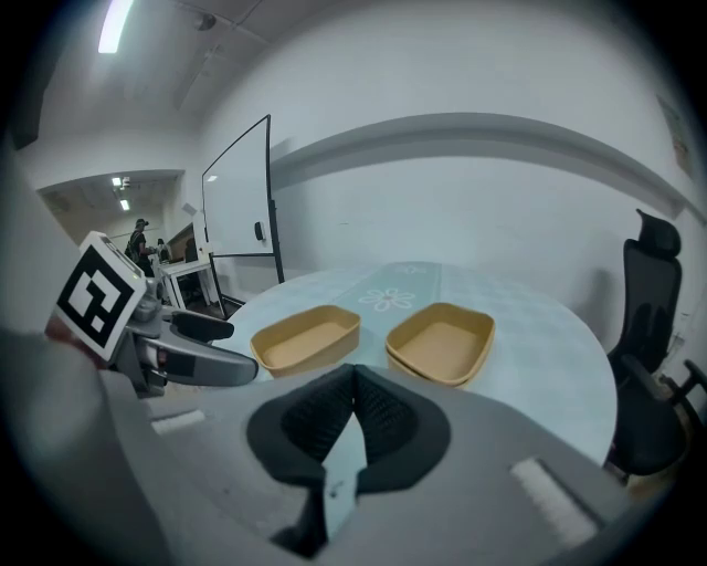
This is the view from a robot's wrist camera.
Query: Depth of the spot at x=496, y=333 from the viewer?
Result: Roughly 0.263m.
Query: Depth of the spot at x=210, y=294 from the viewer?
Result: Roughly 2.350m.
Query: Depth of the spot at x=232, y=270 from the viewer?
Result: Roughly 1.879m.
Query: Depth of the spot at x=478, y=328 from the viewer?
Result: Roughly 0.235m.
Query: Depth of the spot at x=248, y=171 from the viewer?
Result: Roughly 0.885m.
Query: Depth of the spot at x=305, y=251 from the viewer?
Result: Roughly 1.262m.
